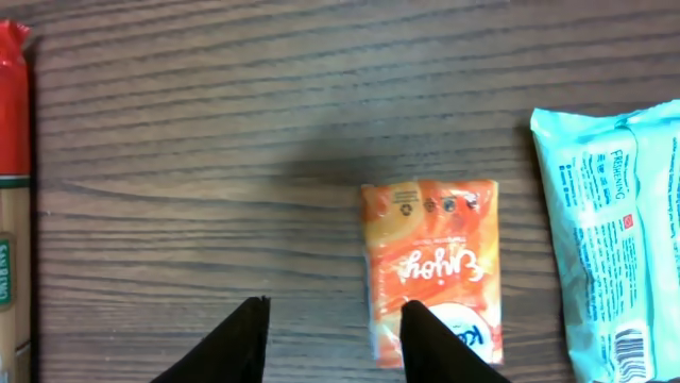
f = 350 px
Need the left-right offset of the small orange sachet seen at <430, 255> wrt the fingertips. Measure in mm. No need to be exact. 37 millimetres to the right
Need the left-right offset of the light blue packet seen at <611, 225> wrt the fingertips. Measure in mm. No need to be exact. 107 millimetres to the right
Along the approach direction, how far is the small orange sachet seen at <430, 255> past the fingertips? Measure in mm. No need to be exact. About 40 millimetres
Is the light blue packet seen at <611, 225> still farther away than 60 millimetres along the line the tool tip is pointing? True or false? False
